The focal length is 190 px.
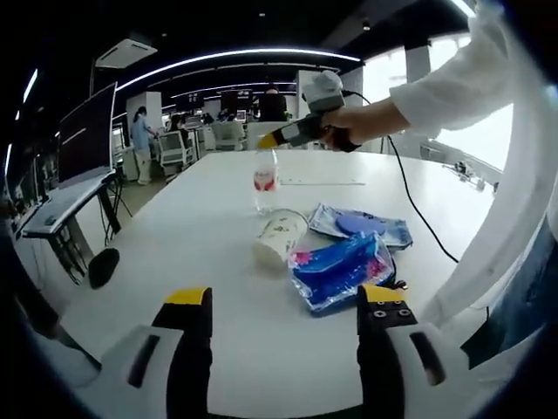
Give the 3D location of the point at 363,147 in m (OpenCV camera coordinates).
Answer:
(1.537, -1.170, 3.248)

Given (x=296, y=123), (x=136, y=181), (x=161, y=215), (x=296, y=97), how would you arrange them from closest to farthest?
(x=296, y=123)
(x=161, y=215)
(x=136, y=181)
(x=296, y=97)

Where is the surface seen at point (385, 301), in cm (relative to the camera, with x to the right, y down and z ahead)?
(5.5, 5.1, 8.0)

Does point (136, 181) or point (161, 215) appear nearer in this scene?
point (161, 215)

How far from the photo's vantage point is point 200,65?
3.60m

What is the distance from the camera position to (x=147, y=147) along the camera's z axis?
269.7 cm

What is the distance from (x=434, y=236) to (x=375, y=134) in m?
0.29

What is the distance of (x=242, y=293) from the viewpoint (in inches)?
9.20

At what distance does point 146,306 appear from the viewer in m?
0.18

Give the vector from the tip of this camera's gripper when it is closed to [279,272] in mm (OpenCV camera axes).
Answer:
(-5, 49, 146)

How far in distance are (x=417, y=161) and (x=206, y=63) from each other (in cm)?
534.1

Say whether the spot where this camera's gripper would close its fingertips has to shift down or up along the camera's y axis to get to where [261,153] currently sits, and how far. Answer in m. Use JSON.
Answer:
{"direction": "up", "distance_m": 0.164}

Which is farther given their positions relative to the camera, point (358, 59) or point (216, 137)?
point (358, 59)

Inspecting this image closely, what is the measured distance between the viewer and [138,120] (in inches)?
91.36

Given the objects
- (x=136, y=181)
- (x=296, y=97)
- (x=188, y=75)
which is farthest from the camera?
(x=296, y=97)

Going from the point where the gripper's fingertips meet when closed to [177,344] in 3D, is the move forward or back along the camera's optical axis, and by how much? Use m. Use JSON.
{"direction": "back", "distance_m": 0.077}

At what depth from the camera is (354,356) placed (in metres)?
0.15

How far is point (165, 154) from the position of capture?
8.079 ft

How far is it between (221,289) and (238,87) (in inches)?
241.18

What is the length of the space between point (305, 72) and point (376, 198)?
5965 millimetres

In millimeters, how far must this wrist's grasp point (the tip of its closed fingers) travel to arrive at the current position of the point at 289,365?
120

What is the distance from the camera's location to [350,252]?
9.42 inches

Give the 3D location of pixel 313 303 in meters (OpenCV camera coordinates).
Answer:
(0.036, 0.119, 0.207)

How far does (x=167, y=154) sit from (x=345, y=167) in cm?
283.3

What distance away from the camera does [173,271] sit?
25.7 cm

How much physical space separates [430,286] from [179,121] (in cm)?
336.9

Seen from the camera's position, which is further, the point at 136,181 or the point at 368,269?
the point at 136,181
